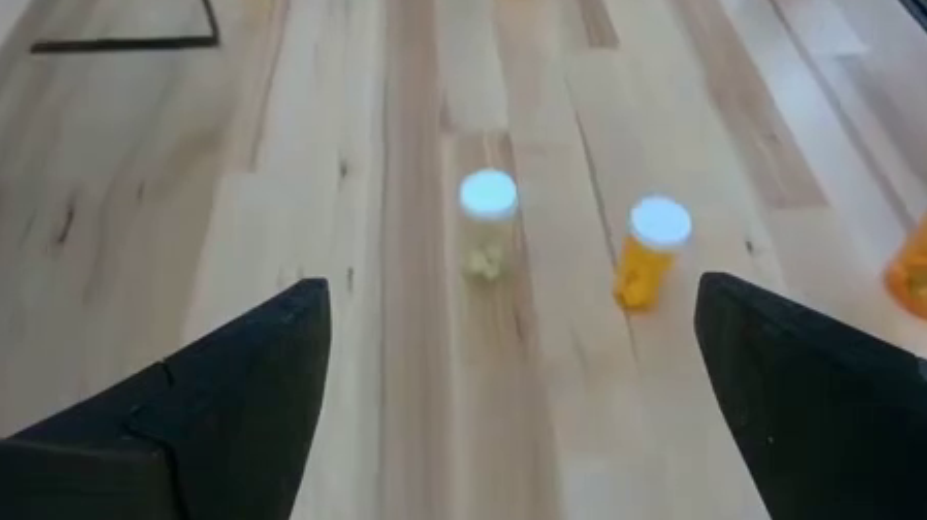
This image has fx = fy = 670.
To be level with the white round cap at <661, 221>, the gripper must still advance 17.7 cm.
Lining my fingers up with the white round cap at <661, 221> takes a sideways move of 8.3 cm right.
